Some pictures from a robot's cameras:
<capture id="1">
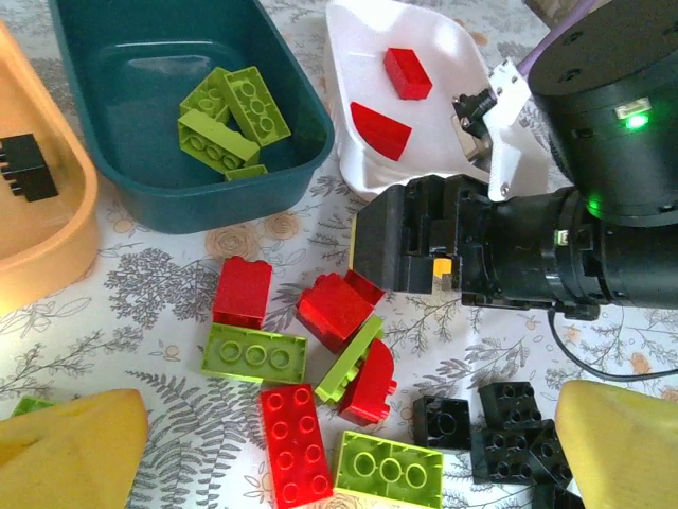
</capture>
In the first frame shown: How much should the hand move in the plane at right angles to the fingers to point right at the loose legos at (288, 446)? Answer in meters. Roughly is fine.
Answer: left by 0.03 meters / down by 0.13 meters
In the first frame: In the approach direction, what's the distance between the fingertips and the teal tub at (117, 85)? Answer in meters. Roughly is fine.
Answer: 0.32 meters
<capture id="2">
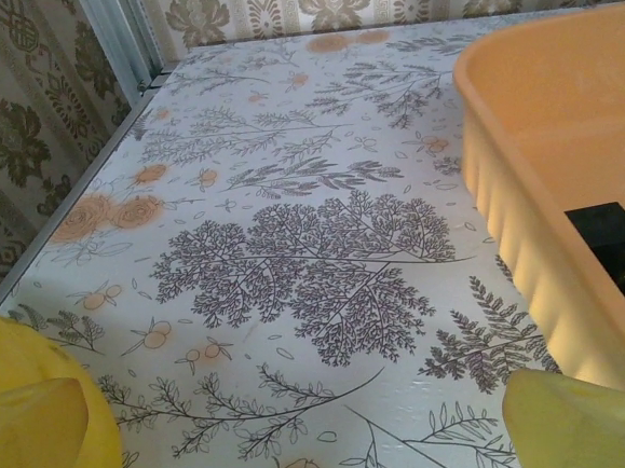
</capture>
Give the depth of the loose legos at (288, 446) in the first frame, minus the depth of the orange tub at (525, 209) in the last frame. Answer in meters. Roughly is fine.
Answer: 0.10 meters
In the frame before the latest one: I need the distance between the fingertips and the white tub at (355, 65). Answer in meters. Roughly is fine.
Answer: 0.44 meters
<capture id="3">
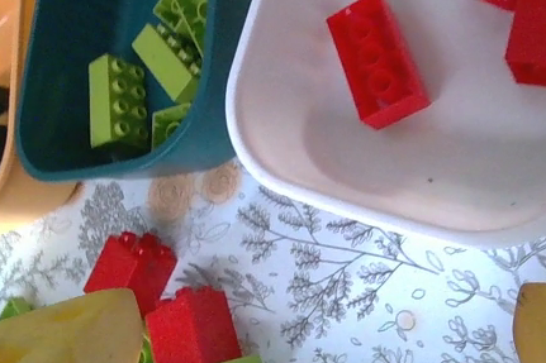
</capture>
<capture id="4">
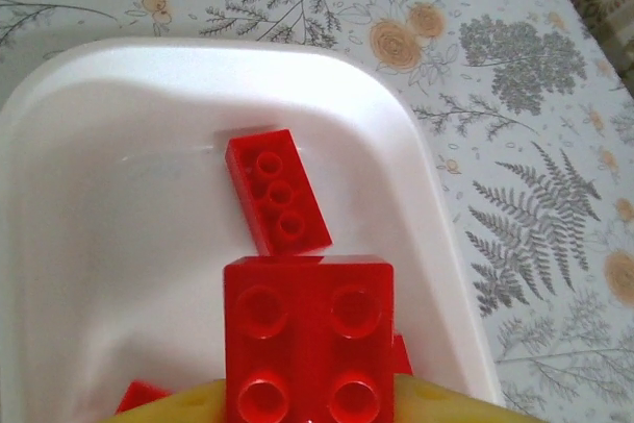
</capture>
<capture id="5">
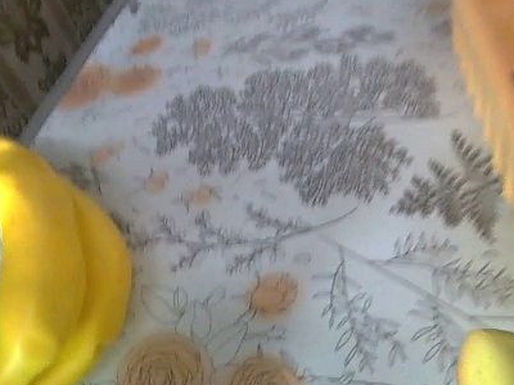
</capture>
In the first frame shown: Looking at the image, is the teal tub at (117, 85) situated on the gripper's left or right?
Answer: left
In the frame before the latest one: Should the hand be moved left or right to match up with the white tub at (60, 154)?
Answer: left
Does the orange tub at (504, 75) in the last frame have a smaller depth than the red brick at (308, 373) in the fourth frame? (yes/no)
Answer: no
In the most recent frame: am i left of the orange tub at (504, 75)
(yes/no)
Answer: yes
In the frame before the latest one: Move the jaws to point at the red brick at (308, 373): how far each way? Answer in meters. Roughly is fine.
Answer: left by 0.00 meters / up by 0.02 meters
